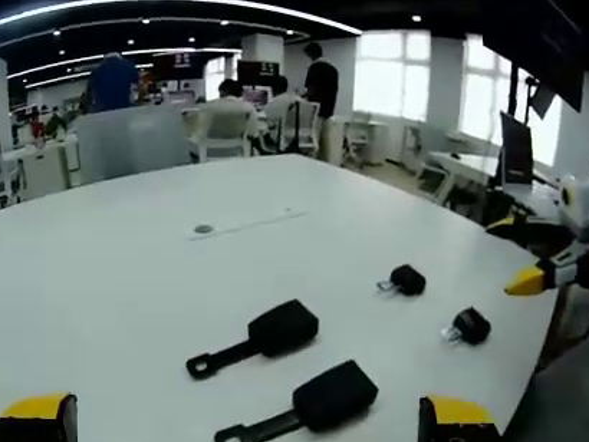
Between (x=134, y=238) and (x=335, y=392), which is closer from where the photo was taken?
(x=335, y=392)

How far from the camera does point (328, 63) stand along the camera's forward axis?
3.180 metres

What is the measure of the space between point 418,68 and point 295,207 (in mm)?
4845

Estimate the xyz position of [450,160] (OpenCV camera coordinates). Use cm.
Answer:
(122.6, -49.4, 212.8)

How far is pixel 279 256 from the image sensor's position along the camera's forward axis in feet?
1.730

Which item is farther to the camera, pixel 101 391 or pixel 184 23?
pixel 184 23

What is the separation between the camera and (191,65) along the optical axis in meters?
3.018

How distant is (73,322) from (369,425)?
15.09 inches

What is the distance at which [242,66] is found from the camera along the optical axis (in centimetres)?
345.2

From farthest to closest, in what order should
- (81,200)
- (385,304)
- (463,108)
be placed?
1. (463,108)
2. (81,200)
3. (385,304)

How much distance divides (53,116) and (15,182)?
3.459 ft

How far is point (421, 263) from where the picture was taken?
55.4cm

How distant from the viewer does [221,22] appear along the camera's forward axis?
461.0 centimetres

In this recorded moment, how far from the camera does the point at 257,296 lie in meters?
0.418

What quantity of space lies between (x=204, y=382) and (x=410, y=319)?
0.947 ft

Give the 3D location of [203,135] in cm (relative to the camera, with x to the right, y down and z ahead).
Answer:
(-77.8, -76.9, 252.6)

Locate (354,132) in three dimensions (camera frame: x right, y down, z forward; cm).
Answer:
(88.9, -128.3, 425.2)

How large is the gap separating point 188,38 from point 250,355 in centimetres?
715.4

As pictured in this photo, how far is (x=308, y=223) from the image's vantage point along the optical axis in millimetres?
673

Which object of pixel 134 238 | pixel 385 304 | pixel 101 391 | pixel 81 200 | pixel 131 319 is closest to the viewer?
pixel 101 391

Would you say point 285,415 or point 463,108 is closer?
point 285,415

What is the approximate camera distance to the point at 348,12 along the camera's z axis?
4358 millimetres

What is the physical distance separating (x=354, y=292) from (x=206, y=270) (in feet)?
0.770
